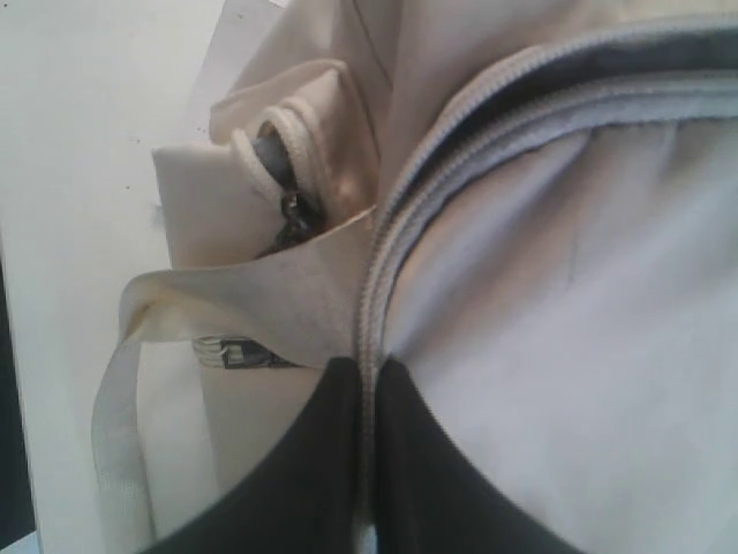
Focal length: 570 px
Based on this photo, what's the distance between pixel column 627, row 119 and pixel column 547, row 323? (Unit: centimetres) About 5.3 centimetres.
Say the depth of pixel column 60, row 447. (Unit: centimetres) 23.3 centimetres from the camera.
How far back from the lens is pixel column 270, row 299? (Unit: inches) Approximately 6.0 inches.
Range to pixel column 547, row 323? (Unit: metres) 0.145 metres from the camera.
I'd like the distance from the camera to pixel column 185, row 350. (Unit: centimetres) Roughly 24.2 centimetres from the viewpoint.
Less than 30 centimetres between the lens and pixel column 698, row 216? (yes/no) yes
